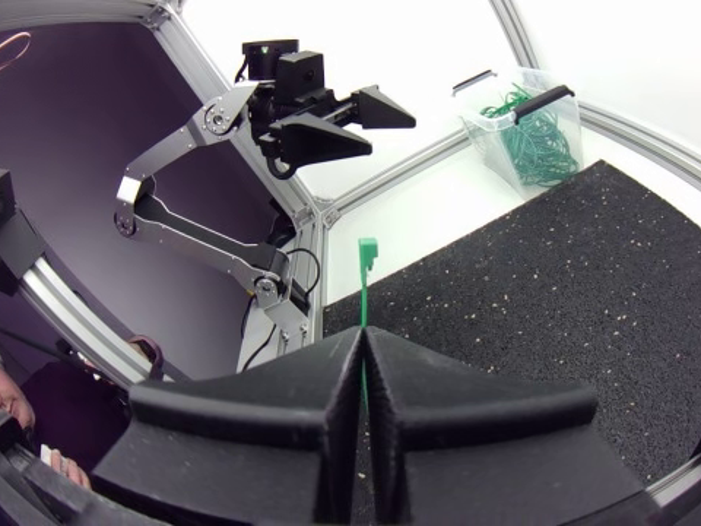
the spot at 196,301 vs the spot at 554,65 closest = the spot at 554,65
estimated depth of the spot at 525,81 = 52.1 cm
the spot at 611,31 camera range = 33.3 cm
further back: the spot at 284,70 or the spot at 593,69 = the spot at 593,69
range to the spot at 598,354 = 27.1 cm
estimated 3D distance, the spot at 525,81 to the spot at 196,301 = 175.4 cm
